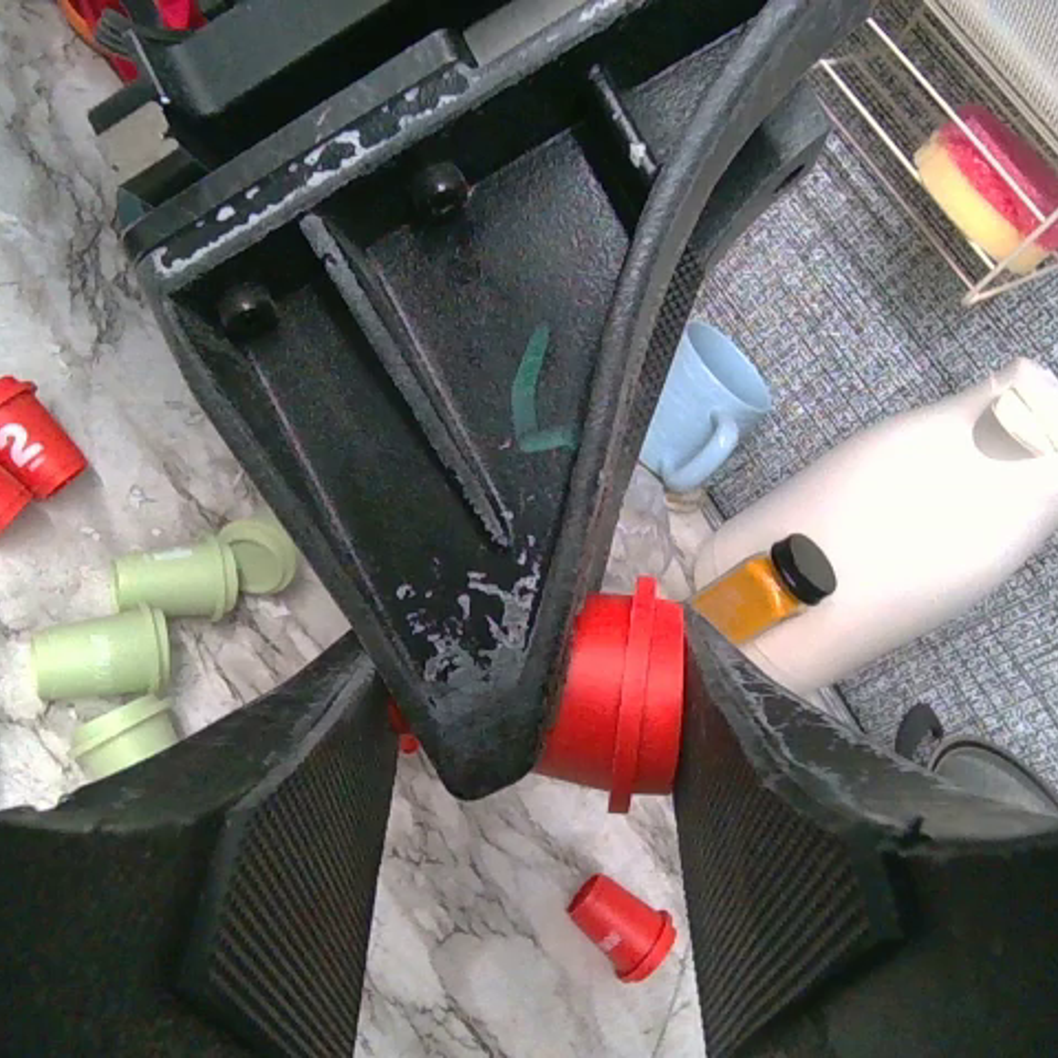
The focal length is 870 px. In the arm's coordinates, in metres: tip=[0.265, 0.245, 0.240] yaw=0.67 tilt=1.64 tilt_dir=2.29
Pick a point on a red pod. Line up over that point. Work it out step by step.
Red pod: at (5, 417)
Spot straight below the gripper: (117, 981)
Error right in the picture ≈ -0.113 m
Error up in the picture ≈ 0.168 m
Picture right, in the arm's axes = (cos(yaw), sin(yaw)) = (cos(0.67), sin(0.67)) = (0.784, 0.621)
Picture up, in the arm's axes = (-sin(yaw), cos(yaw)) = (-0.621, 0.784)
Move = error right × picture right + error up × picture up = -0.113 × (0.784, 0.621) + 0.168 × (-0.621, 0.784) = (-0.193, 0.062) m
Goal = tip + move = (0.265, 0.245) + (-0.193, 0.062) = (0.072, 0.307) m
Distance to move = √((-0.193)² + 0.062²) = 0.203 m
Lined up before moving (within 0.02 m)? 0.203 ≥ 0.02, so no
